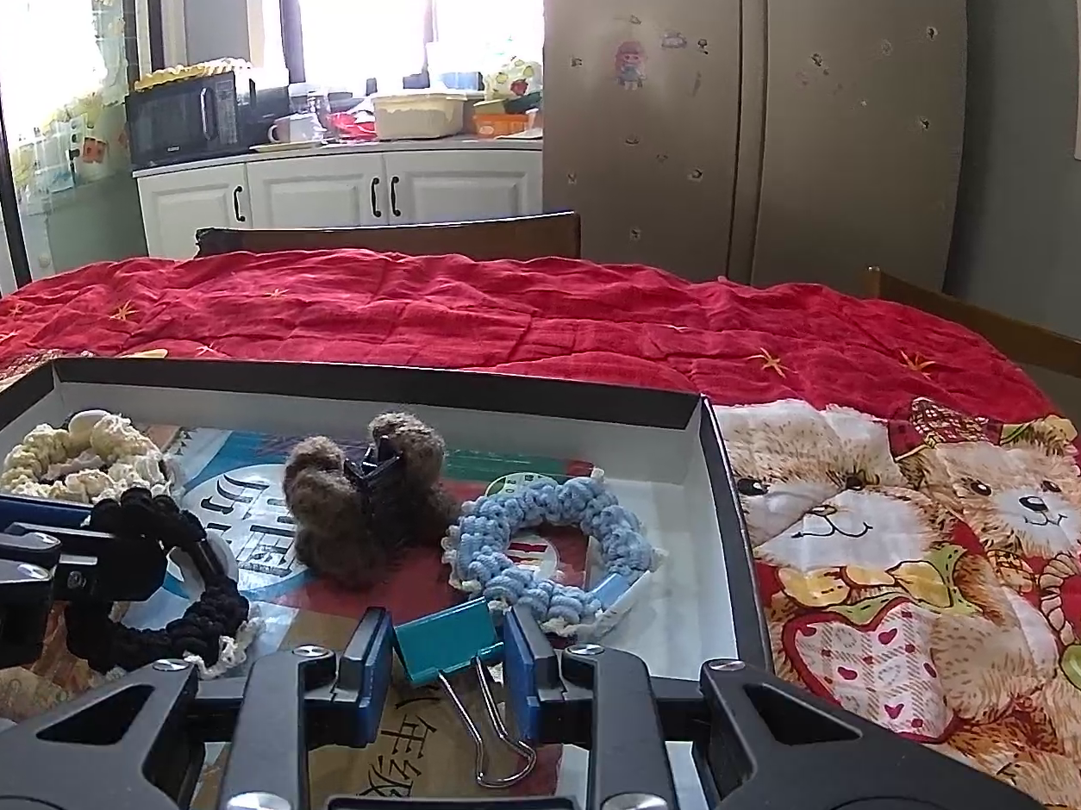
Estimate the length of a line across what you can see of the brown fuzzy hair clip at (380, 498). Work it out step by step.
Actual span ≈ 4.6 cm
Edges: (296, 526), (441, 479)
Span in the image = √((441 − 296)² + (526 − 479)²) = 152 px
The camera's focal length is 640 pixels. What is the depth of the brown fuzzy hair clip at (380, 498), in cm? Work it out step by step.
Distance = focal length × actual span / span in the image = 640 × 4.6 / 152 = 19.4 cm
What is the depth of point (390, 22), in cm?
179.0
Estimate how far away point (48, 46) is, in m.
1.418
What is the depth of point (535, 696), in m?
0.098
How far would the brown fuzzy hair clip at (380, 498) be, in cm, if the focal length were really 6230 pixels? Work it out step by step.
Distance = focal length × actual span / span in the image = 6230 × 4.6 / 152 = 188.5 cm
